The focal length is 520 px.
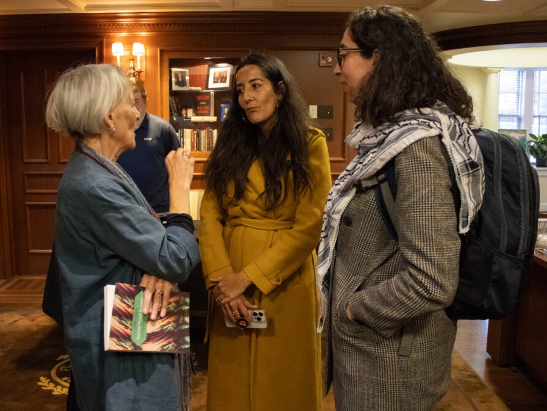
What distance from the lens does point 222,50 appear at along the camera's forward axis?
16.8 ft

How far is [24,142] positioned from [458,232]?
5.21m

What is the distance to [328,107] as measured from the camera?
5224 mm

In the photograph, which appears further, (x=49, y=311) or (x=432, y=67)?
(x=49, y=311)

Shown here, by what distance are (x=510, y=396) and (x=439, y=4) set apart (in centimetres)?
321

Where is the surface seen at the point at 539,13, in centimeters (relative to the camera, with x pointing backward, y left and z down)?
(-496, -258, -186)

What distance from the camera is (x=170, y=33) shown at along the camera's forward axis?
16.7 feet

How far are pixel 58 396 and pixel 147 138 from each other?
1.59m

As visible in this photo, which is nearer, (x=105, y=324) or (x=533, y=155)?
(x=105, y=324)

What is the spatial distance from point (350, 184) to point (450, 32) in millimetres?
5203

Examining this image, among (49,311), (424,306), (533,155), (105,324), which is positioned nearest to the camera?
(424,306)

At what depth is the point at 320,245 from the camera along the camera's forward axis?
4.33 ft

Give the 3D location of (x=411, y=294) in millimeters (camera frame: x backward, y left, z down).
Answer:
(-1066, -286, 185)

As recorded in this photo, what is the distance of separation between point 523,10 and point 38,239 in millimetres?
5317

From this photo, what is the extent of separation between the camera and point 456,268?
107 centimetres

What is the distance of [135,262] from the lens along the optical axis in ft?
4.27

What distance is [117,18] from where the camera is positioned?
198 inches

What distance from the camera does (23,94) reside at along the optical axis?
528 cm

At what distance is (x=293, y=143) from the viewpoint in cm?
190

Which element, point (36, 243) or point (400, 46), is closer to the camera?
point (400, 46)

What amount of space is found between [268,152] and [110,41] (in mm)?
3826

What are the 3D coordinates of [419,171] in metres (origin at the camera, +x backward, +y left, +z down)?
(-1.05, -0.30, -0.07)

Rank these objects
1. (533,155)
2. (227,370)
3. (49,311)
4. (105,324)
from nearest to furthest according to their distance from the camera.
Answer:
(105,324) < (227,370) < (49,311) < (533,155)
